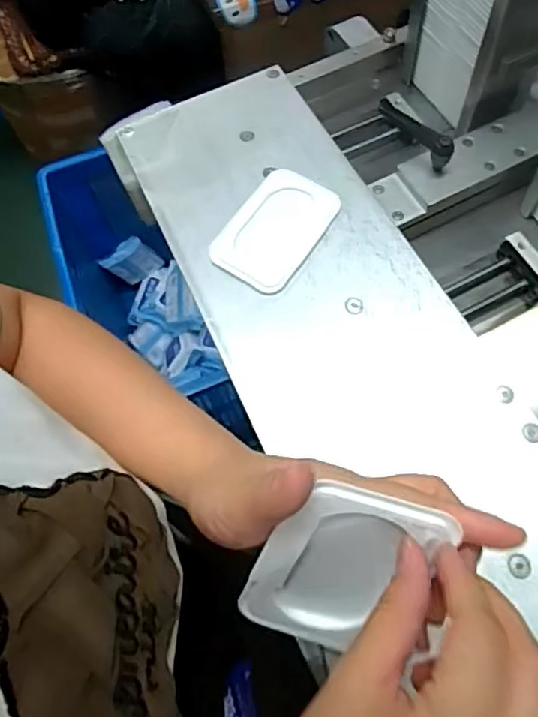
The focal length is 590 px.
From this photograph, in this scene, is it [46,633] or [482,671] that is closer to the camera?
[482,671]

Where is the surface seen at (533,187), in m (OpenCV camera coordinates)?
(0.239, -0.158, 0.502)

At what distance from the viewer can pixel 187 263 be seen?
0.484 m

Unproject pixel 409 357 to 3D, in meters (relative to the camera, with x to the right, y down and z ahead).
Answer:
(0.108, -0.008, 0.455)

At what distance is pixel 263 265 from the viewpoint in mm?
478

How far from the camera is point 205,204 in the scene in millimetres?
503

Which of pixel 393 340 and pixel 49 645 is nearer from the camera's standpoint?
pixel 49 645

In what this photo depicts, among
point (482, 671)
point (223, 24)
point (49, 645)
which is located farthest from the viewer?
point (223, 24)

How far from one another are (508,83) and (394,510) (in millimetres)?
426

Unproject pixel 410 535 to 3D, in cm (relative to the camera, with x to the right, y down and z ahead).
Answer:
(6.0, 6.8, 26.7)

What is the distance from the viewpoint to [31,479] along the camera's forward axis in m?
0.258

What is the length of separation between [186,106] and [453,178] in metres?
0.267

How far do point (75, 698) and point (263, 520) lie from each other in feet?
0.284

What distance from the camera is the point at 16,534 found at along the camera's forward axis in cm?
24.1

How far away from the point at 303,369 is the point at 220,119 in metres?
0.258

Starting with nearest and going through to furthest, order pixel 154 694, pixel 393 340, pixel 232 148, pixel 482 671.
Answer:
1. pixel 482 671
2. pixel 154 694
3. pixel 393 340
4. pixel 232 148

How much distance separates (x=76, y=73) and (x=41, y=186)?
0.839 ft

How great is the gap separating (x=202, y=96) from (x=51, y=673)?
482 mm

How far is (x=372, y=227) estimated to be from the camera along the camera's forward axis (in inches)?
19.15

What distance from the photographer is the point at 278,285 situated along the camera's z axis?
0.472 m

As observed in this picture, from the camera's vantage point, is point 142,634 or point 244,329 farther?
point 244,329

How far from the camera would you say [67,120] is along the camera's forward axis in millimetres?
1231

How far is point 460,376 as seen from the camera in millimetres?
447
